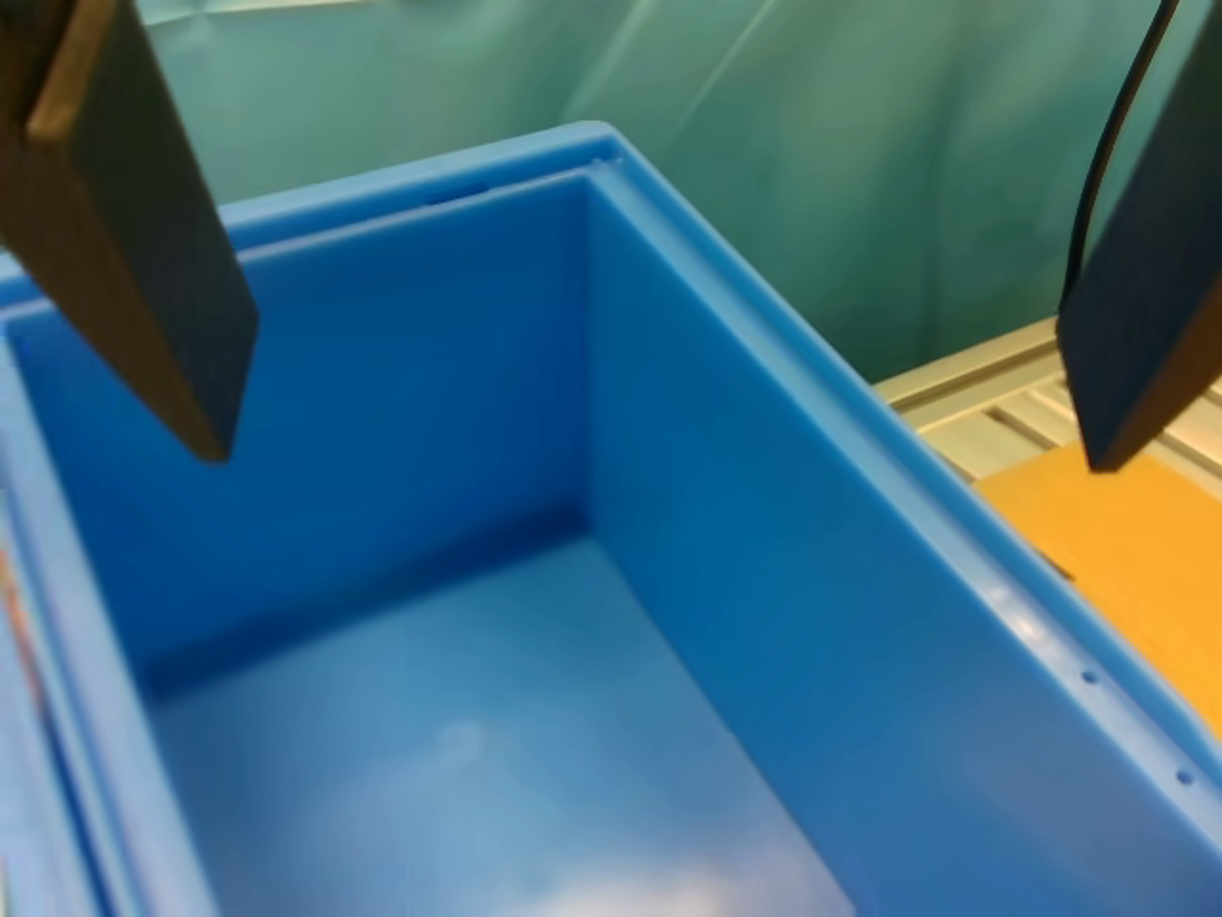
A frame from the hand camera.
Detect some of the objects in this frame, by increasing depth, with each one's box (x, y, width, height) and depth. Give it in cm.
- blue plastic bin: [0, 126, 1222, 791]; 35.0 cm
- orange sheet: [978, 445, 244, 291]; 40.1 cm
- teal curtain: [143, 0, 1014, 380]; 57.4 cm

